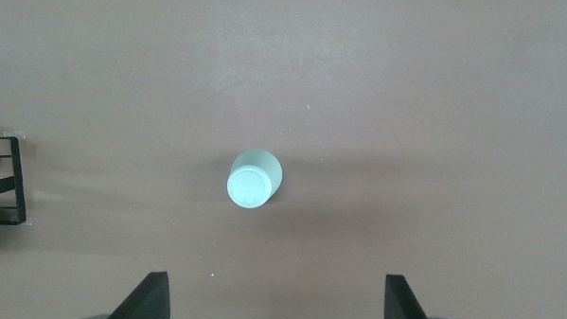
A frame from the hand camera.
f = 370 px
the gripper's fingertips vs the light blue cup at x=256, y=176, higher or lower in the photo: Lower
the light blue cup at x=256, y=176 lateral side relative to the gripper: Left
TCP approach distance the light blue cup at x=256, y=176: 295mm
